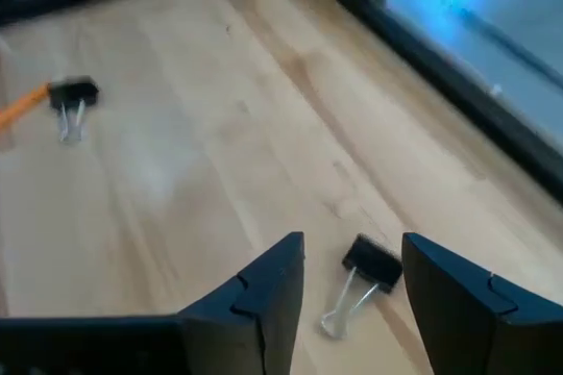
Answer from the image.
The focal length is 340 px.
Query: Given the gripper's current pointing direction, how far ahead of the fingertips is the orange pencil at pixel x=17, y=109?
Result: 18.0 cm.
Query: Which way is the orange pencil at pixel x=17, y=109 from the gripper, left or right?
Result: Left.
